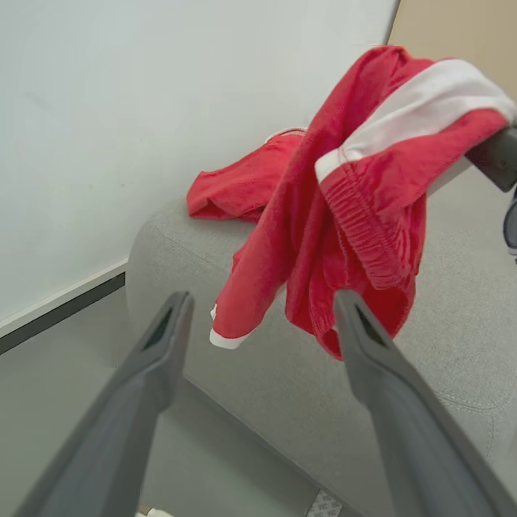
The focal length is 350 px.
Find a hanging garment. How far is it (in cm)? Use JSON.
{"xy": [362, 194], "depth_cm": 15.1}
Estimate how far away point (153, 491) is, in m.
0.515
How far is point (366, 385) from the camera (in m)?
0.083
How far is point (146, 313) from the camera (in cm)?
50.1
